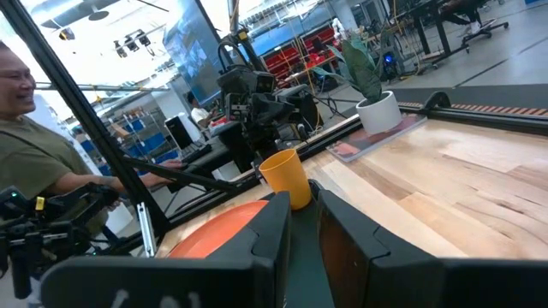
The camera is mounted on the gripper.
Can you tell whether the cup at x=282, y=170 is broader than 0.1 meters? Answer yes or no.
no
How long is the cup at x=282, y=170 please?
0.123 meters
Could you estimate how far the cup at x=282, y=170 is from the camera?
0.518 meters
